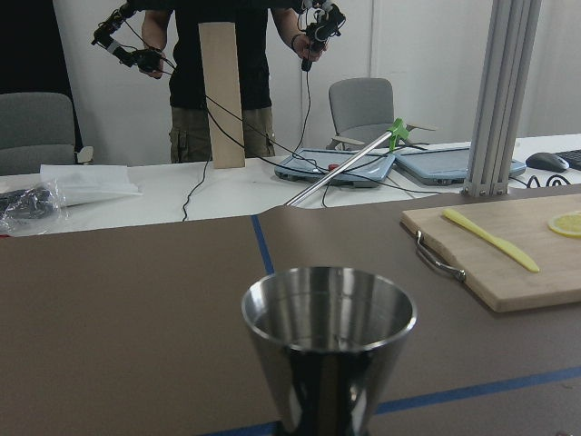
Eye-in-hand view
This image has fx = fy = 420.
Operator: Given 300 mm, is the point at <384, 216> nearer the camera than that?
Options: Yes | No
Robot: No
Operator: The point at <226, 22> or the point at <61, 337>: which one is nearer the camera?
Options: the point at <61, 337> | the point at <226, 22>
Robot: the point at <61, 337>
Operator: Can you estimate how far the point at <103, 216> is from the point at <61, 337>?
Options: 227 mm | 361 mm | 575 mm | 143 mm
Robot: 575 mm
Operator: Let me know the depth of the point at <566, 60>.
Options: 4595 mm | 17791 mm | 9041 mm | 2335 mm
Robot: 2335 mm
Operator: Which has the larger distance to the camera, the point at <13, 196> or the point at <382, 111>?
Options: the point at <13, 196> | the point at <382, 111>
Robot: the point at <382, 111>
Operator: Give the depth of the point at <103, 216> relative to the camera.
Options: 2669 mm | 939 mm | 1583 mm | 557 mm
Robot: 939 mm
